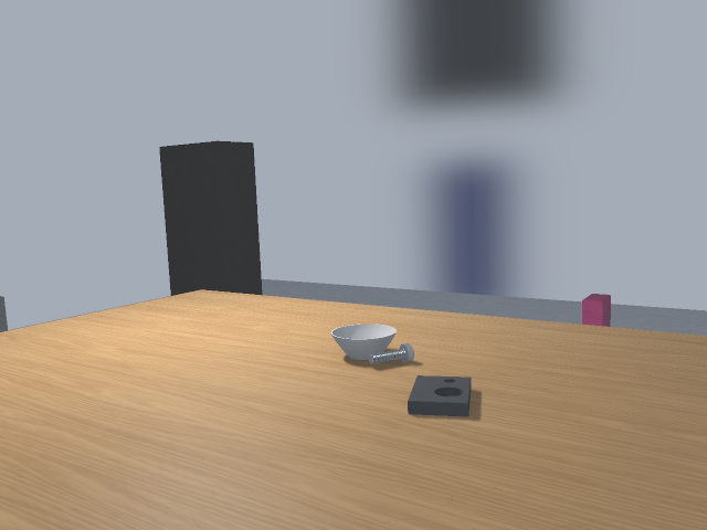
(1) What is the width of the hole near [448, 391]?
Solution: 1.1 inches
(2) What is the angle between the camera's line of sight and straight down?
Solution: 83°
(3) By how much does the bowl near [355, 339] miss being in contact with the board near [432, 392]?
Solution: 4.1 inches
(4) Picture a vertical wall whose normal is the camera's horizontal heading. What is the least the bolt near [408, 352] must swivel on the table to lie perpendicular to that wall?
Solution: 65°
